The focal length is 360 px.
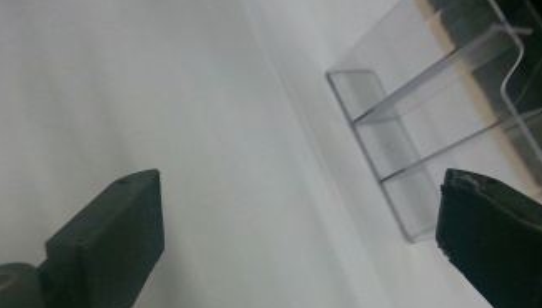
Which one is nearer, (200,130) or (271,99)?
(200,130)

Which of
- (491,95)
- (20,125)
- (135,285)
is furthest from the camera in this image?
(491,95)

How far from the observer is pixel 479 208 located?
0.08 metres

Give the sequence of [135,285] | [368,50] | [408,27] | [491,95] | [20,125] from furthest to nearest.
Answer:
1. [368,50]
2. [408,27]
3. [491,95]
4. [20,125]
5. [135,285]

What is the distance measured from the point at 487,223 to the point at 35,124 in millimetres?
151

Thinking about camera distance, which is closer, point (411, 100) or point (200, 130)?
point (200, 130)

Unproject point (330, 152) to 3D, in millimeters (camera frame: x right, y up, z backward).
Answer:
(35, 1, -218)

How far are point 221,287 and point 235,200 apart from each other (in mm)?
40

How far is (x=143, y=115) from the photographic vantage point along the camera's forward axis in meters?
0.16

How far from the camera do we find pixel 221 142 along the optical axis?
179 mm

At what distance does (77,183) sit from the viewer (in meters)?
0.14

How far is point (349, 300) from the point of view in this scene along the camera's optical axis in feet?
0.58

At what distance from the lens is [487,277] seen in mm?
79

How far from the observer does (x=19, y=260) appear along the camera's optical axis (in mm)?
115

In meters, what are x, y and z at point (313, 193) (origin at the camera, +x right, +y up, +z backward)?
(0.023, -0.022, -0.196)

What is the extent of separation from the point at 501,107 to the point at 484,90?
0.035 ft

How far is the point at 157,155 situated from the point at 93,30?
0.222ft

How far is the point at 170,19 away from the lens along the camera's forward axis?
0.20 metres

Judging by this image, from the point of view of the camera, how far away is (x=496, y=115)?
171 mm

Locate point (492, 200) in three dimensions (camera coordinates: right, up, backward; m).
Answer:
(0.048, -0.010, -0.077)

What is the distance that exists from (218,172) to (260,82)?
6.8cm

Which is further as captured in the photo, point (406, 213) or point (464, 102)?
point (406, 213)
